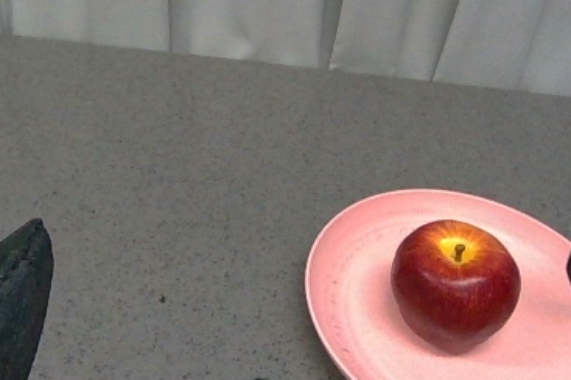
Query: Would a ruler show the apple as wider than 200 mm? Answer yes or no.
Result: no
